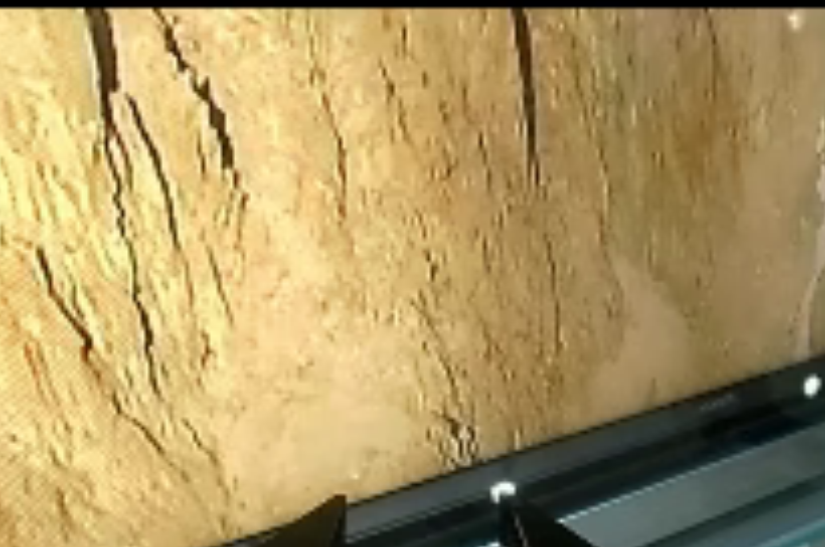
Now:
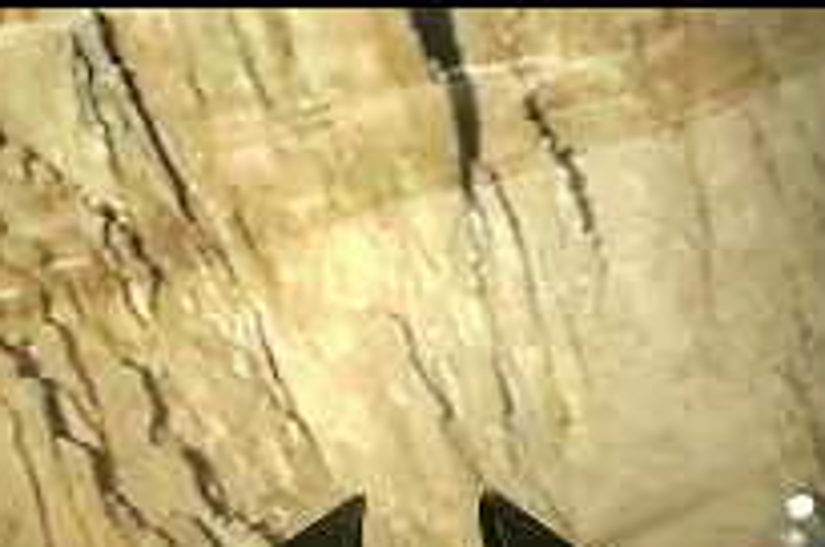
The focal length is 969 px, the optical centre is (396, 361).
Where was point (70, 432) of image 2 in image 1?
out of view
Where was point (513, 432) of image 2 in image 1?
[154, 364]
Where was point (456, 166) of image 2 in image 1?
[95, 94]
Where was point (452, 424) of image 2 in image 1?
[92, 356]
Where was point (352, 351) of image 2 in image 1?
out of view
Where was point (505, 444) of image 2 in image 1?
[146, 376]
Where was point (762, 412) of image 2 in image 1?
[397, 344]
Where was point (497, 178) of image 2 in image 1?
[136, 109]
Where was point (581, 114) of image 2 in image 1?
[219, 50]
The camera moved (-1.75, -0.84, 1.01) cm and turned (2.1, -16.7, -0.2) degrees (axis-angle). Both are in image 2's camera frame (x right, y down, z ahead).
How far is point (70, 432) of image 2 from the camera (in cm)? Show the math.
In image 1: out of view, so can't triangulate
Estimated depth ≈ 23.0 cm
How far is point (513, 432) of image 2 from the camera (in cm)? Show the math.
In image 1: (154, 364)
Lens distortion: small
Without the rotation = (154, 364) rotated by (-2.1, 16.7, 0.2) degrees = (441, 399)
Parallax in x = 441 - 513 = -72 px
Pixels from centre = 441 - 396 = 45 px
Depth = (focal length × move right - pixels from centre × move ahead) / parallax = (969 × (-1.75) - 45 × 1.01) / (-72) = (-1695.75 - 45.45) / (-72) = -1741.2 / (-72) = 24.2 cm
